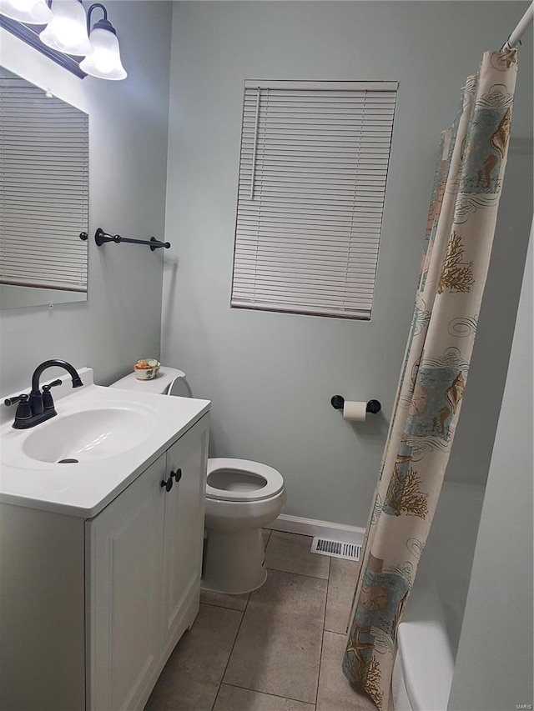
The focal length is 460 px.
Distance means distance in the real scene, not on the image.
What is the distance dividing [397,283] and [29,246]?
5.14ft

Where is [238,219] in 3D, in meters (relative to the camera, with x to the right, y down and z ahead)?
(-0.14, -0.68, 2.33)

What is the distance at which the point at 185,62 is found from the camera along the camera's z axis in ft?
7.28

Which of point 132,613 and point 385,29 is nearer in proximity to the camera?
point 132,613

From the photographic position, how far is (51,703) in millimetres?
1084

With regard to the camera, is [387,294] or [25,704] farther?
[387,294]

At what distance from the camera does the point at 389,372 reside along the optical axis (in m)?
2.28

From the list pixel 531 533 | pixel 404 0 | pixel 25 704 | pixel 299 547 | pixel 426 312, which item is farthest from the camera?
pixel 299 547

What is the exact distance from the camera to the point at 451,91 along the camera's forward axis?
6.68 feet

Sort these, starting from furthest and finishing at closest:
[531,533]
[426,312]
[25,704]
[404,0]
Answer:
1. [404,0]
2. [426,312]
3. [25,704]
4. [531,533]

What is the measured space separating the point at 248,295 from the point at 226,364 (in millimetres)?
382

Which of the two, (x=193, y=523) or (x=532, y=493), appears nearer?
(x=532, y=493)

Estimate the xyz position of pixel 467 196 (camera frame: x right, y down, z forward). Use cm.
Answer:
(58, -46, 134)

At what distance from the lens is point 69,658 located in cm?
104

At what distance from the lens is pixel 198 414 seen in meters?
1.56

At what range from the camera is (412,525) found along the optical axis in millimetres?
1479

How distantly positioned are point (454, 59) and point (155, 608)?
2.43 meters

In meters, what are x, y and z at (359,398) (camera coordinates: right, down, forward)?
(0.47, 0.22, 2.34)

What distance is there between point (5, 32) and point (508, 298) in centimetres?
200

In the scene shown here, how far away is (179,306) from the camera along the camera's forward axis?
2445mm

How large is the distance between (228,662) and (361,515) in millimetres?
1032

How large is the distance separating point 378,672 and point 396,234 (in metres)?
1.77

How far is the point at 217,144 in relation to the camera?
2268mm
